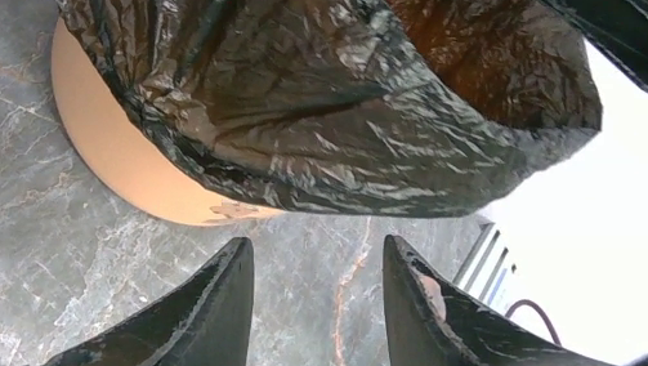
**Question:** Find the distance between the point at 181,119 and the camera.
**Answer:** 222 mm

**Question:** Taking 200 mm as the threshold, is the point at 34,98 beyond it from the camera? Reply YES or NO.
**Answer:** YES

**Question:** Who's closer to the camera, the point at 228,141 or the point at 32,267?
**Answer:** the point at 228,141

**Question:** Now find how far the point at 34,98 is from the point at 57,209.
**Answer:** 74 mm

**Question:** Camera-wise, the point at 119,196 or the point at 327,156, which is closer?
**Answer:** the point at 327,156

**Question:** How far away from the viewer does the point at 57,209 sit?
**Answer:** 352 mm

